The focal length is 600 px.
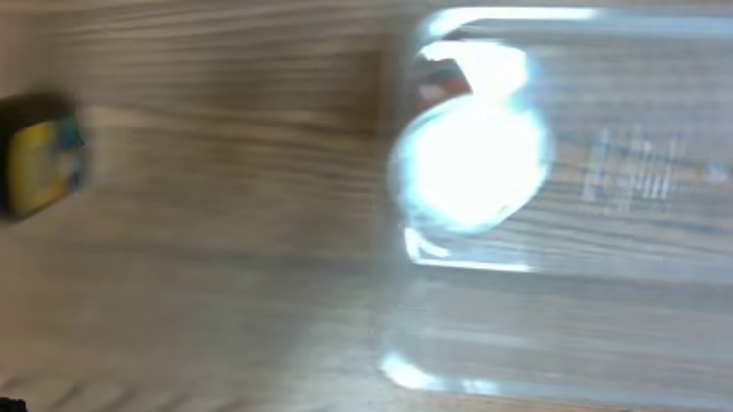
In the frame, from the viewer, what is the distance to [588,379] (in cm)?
32.8

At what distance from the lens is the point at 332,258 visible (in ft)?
1.008

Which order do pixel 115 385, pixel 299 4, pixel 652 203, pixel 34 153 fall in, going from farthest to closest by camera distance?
pixel 115 385 → pixel 652 203 → pixel 299 4 → pixel 34 153

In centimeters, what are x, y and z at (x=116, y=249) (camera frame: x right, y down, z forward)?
(-13.2, 2.3, 30.4)

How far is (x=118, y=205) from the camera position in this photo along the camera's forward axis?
29.7cm

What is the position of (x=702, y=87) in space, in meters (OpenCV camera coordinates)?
(0.152, -0.054, 0.287)

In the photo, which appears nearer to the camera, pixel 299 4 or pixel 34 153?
pixel 34 153

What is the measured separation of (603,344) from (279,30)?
0.754 ft

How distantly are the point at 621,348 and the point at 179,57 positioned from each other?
0.269m

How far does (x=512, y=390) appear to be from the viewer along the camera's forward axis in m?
0.330

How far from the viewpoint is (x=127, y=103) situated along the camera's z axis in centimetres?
28.3

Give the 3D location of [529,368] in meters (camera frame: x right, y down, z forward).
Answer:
(0.086, 0.087, 0.326)

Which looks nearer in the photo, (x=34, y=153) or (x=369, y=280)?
(x=34, y=153)

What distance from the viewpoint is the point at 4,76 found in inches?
10.96

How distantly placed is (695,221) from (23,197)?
30.8 cm

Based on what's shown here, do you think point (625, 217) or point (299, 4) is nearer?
point (299, 4)

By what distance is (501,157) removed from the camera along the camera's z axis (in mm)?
152

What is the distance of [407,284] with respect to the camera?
0.312 m

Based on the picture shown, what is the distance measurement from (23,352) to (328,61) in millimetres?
235

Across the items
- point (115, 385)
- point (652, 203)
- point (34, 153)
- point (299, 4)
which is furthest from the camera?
point (115, 385)

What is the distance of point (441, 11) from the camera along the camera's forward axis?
0.905 feet

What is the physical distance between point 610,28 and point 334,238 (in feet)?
0.522

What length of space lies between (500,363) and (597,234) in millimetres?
84
